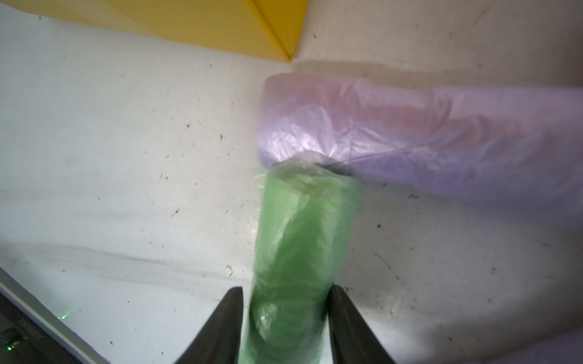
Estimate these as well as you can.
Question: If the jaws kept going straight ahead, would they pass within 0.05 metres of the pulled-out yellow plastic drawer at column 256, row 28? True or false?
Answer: false

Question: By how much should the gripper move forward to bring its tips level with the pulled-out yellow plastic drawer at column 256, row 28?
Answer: 0.027 metres

